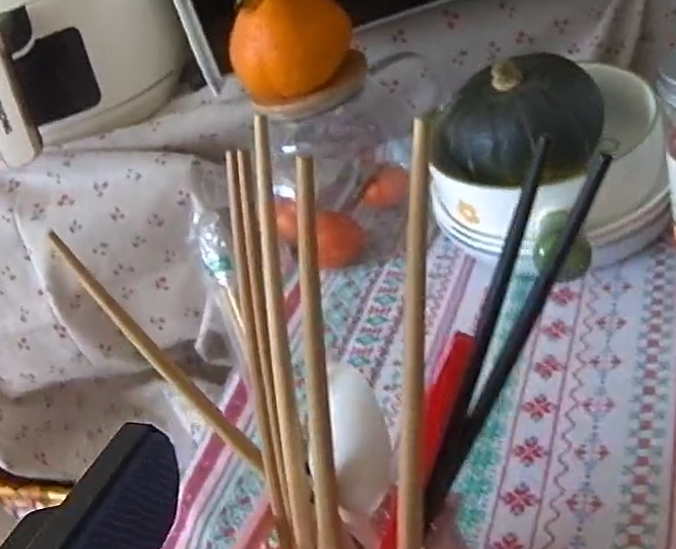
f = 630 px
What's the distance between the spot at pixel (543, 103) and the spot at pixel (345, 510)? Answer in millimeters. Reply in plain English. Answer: Straight-line distance, the spot at pixel (543, 103) to the spot at pixel (345, 510): 284 millimeters.
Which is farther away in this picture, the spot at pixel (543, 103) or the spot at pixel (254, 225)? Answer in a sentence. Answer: Of the spot at pixel (543, 103) and the spot at pixel (254, 225), the more distant from the viewpoint is the spot at pixel (543, 103).
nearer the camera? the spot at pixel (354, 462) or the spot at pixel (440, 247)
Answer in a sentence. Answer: Looking at the spot at pixel (354, 462) and the spot at pixel (440, 247), what sits nearer the lens is the spot at pixel (354, 462).
